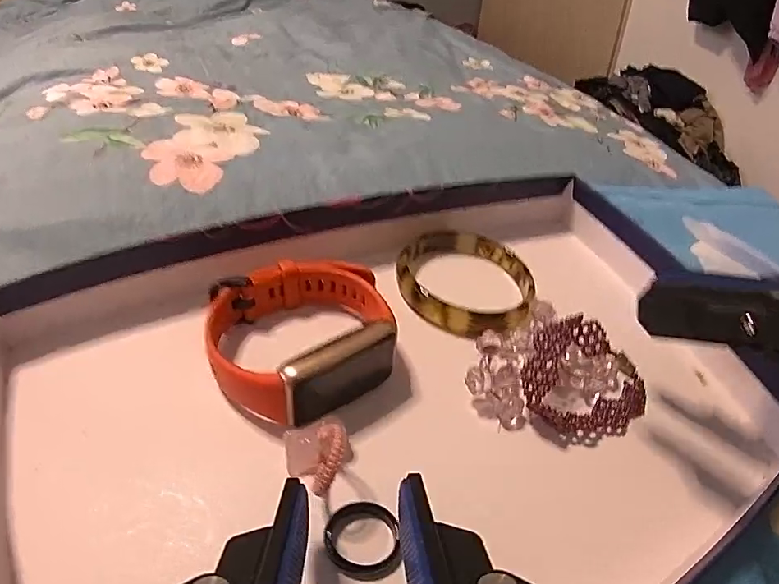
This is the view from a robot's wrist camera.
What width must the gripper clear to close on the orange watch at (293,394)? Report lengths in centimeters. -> The orange watch at (293,394): about 6.4 centimeters.
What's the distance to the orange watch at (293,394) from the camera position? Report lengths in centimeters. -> 14.8 centimeters from the camera.
